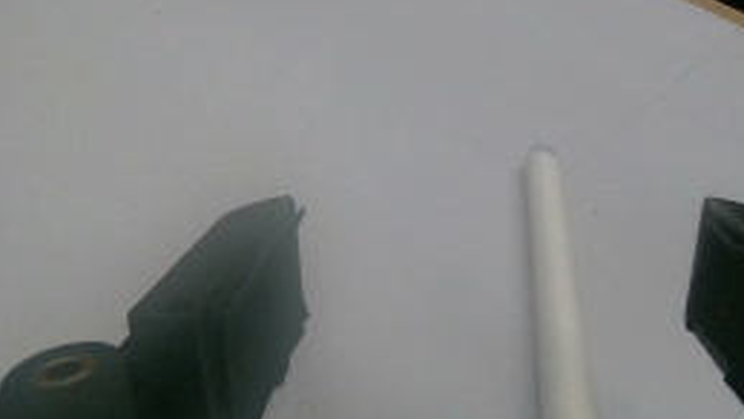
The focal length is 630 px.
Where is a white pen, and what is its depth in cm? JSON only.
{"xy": [564, 380], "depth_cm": 15.4}
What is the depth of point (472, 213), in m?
0.208
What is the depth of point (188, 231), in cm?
17.6
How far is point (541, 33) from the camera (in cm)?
32.7
